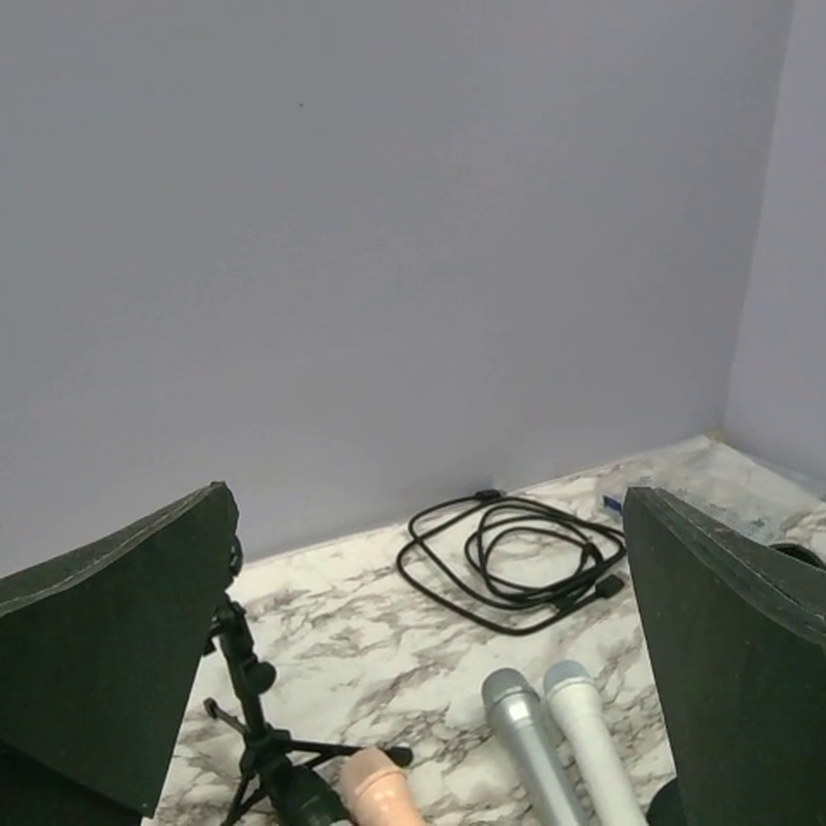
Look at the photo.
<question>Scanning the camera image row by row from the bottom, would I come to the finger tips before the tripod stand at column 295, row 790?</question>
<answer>No.</answer>
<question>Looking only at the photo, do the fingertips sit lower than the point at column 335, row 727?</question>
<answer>No.</answer>
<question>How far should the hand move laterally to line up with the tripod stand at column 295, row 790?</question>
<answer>11.7 centimeters left.</answer>
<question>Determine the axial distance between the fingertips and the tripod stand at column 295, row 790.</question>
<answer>Around 2.6 centimeters.</answer>
